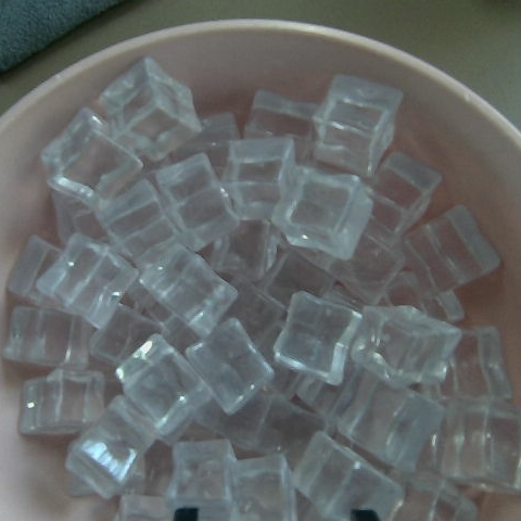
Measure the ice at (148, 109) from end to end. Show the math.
Real span: about 2.8 cm
Endpoints: (121, 76), (177, 146)
Apparent span = sqrt((177 - 121)^2 + (146 - 76)^2) = 90 px
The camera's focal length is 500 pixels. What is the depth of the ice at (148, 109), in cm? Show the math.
Distance = focal length * real span / apparent span = 500 * 2.8 / 90 = 15.6 cm
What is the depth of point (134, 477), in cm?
17.2
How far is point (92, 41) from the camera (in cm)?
26.8
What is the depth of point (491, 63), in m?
0.245
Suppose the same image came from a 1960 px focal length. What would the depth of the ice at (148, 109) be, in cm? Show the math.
Distance = focal length * real span / apparent span = 1960 * 2.8 / 90 = 61.0 cm
